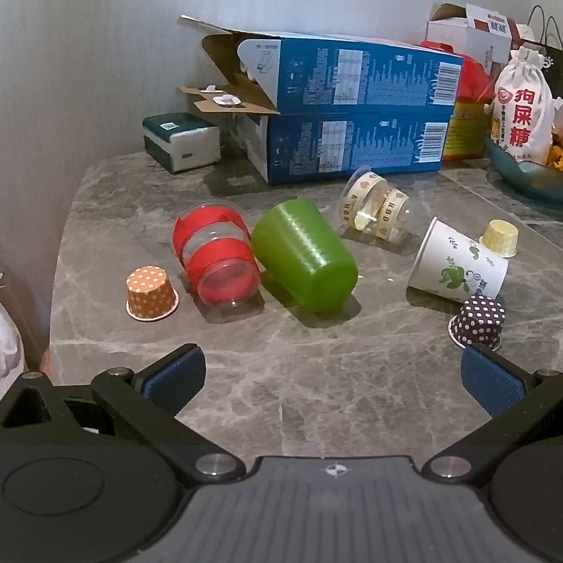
Carrying the cloth bag at (522, 118) to the green plastic cup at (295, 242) means a horizontal move to the left in the frame.
Relative to the cloth bag at (522, 118), the green plastic cup in camera depth is closer.
In image terms, the vertical direction the green plastic cup must move to reach the cloth bag at (522, 118) is up.
